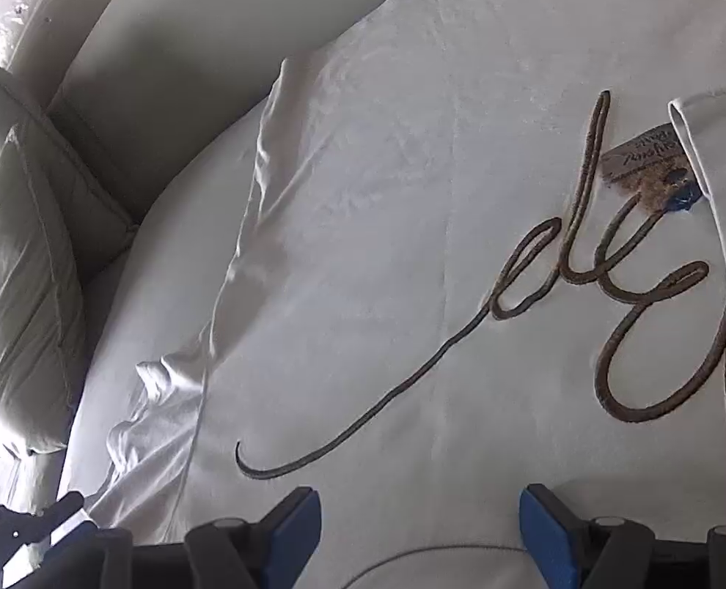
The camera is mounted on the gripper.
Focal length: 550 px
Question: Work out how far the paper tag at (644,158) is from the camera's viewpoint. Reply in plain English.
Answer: About 18.0 cm from the camera.

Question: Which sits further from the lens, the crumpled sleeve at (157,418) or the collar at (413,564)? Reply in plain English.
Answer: The farther one is the crumpled sleeve.

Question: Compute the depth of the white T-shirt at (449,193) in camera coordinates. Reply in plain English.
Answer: It's about 25.5 cm away.

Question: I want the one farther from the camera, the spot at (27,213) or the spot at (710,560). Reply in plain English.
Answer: That would be the spot at (27,213).

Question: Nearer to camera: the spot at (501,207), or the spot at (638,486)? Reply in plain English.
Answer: Pretty sure it's the spot at (638,486).

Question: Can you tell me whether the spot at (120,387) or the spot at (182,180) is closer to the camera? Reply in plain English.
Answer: Looks like the spot at (120,387).

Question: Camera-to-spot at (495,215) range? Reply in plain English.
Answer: 22.4 cm or so.

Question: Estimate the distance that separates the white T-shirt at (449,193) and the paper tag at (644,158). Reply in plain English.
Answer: I'd say 9.8 cm.

